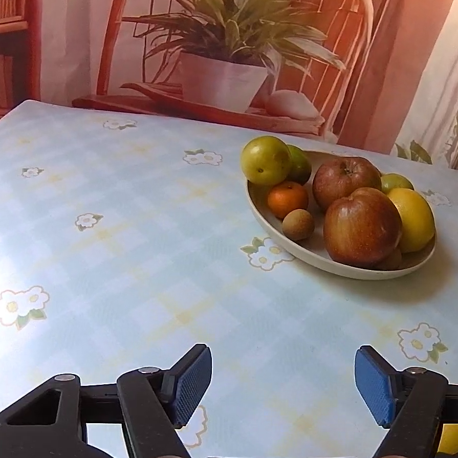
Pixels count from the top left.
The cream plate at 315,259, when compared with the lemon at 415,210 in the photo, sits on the left.
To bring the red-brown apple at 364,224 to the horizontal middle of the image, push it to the left.
